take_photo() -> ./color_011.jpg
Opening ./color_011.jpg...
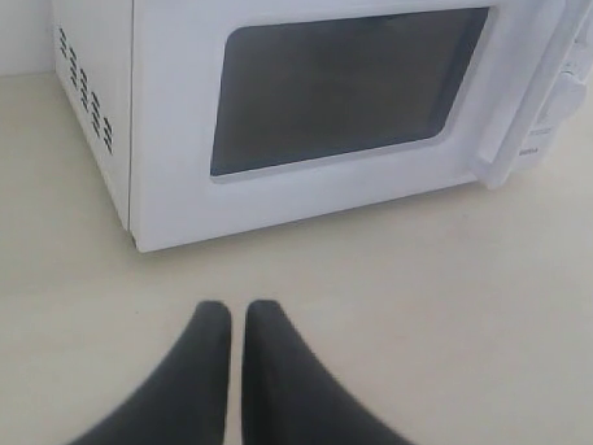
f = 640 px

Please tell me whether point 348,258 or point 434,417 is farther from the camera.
point 348,258
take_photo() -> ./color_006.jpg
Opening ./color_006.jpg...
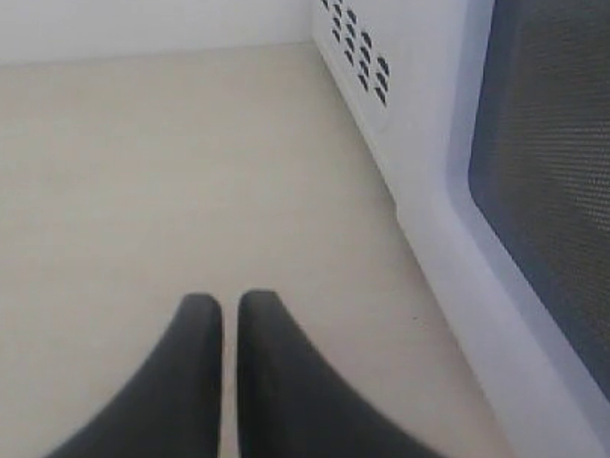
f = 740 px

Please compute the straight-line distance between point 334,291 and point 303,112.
around 20.7cm
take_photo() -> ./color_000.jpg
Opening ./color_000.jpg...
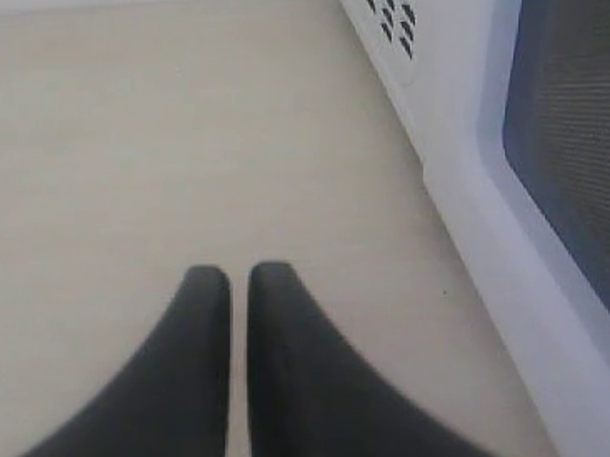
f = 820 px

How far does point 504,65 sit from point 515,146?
around 3.2cm
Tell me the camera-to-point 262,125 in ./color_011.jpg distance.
around 46.3cm
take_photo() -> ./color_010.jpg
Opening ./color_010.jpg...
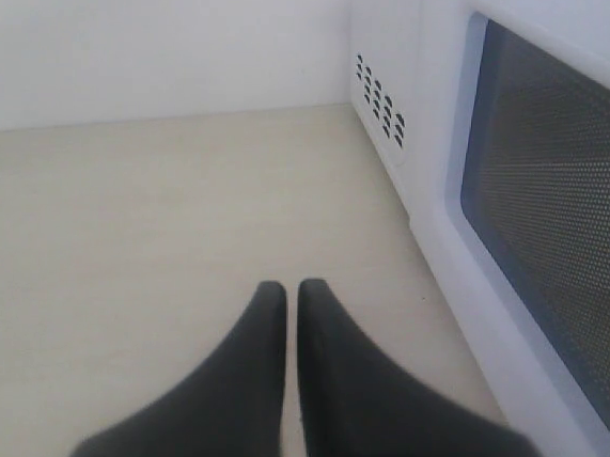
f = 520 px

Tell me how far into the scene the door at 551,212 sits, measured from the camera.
around 24.1cm
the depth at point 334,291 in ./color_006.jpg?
around 40.9cm
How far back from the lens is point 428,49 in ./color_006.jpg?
around 36.0cm
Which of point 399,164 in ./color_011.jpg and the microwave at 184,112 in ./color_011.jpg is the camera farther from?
point 399,164 in ./color_011.jpg
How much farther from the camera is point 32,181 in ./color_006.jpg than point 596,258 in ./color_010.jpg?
27.4cm
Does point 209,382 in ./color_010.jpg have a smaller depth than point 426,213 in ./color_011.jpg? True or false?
true
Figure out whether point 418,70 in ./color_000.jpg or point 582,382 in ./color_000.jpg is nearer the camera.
point 582,382 in ./color_000.jpg
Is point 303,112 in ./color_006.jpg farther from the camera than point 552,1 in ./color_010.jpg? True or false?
true
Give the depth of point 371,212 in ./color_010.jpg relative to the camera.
around 48.1cm
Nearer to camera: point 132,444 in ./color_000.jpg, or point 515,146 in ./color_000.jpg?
point 132,444 in ./color_000.jpg
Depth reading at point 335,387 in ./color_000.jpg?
around 8.4cm
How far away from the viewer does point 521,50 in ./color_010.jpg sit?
around 24.8cm
